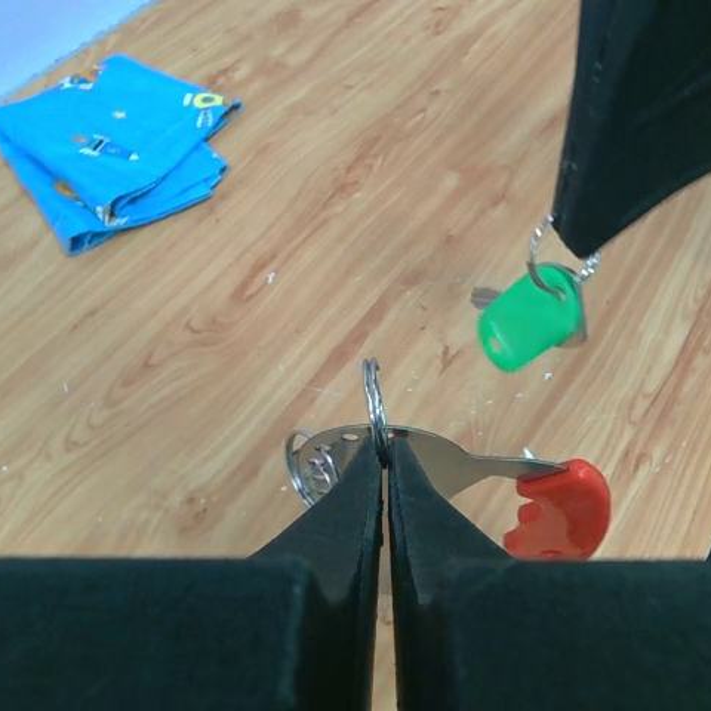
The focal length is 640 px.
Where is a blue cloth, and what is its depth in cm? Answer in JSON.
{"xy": [107, 154], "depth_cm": 53.4}
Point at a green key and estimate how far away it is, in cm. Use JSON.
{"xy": [531, 319], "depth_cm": 17.4}
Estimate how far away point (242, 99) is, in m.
0.603
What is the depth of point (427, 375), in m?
0.446
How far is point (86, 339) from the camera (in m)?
0.464
